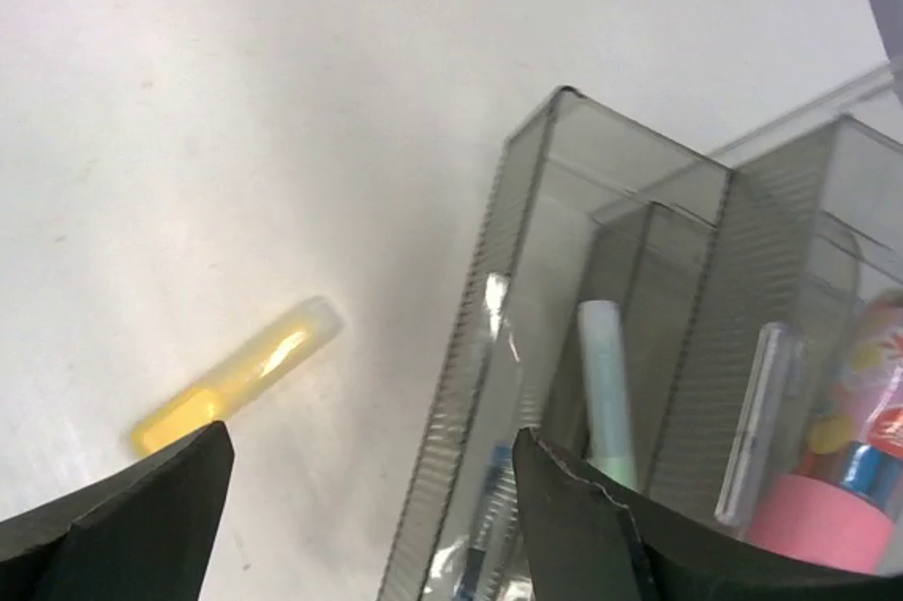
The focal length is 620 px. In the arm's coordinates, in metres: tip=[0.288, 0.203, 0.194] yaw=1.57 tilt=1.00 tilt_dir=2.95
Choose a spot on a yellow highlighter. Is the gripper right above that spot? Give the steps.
Yellow highlighter: pixel (310, 325)
Going straight down, the gripper lands at: (287, 431)
Offset right in the picture ≈ 0.009 m
Offset up in the picture ≈ 0.055 m
Picture right, in the arm's axes = (cos(yaw), sin(yaw)) = (cos(1.57), sin(1.57)) = (0.001, 1.000)
Picture up, in the arm's axes = (-sin(yaw), cos(yaw)) = (-1.000, 0.001)
Move = offset right × picture right + offset up × picture up = 0.009 × (0.001, 1.000) + 0.055 × (-1.000, 0.001) = (-0.055, 0.009) m
Target = tip + move = (0.288, 0.203) + (-0.055, 0.009) = (0.233, 0.212) m
Length of the move = √((-0.055)² + 0.009²) = 0.056 m
Lined up (within 0.02 m)? 0.056 ≥ 0.02, so no
